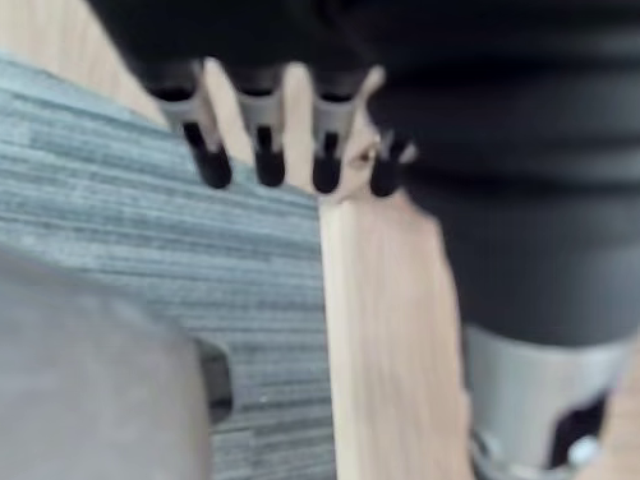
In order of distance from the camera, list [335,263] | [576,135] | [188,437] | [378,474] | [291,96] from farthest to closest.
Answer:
[335,263] > [378,474] > [291,96] > [188,437] > [576,135]

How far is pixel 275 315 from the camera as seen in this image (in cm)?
50.1

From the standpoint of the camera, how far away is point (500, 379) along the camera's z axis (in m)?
0.06

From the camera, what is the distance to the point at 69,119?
1.474ft

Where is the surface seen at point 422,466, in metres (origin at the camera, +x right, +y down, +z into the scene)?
(0.133, 0.295, 0.477)

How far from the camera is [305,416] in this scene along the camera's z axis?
47.9cm

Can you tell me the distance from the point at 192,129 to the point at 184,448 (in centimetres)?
8.7

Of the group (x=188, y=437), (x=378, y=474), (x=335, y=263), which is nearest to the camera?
(x=188, y=437)

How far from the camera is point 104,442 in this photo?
0.08m

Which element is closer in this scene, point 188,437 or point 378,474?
point 188,437

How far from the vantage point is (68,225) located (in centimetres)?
41.1

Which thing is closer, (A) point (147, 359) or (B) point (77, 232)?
(A) point (147, 359)

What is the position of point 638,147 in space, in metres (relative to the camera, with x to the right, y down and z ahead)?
(0.034, -0.010, 0.042)

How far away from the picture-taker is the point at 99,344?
0.09 m

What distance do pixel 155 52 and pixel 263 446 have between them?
45.9cm

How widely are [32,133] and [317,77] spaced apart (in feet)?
1.51

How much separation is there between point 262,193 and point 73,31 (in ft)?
0.87

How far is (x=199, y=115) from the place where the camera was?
111 mm

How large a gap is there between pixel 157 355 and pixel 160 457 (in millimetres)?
25

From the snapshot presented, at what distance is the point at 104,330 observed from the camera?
92mm

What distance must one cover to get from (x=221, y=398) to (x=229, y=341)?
1.154 ft

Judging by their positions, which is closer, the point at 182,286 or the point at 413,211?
the point at 182,286

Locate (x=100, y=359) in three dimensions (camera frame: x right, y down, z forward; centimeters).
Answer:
(-5.1, 2.8, 8.8)
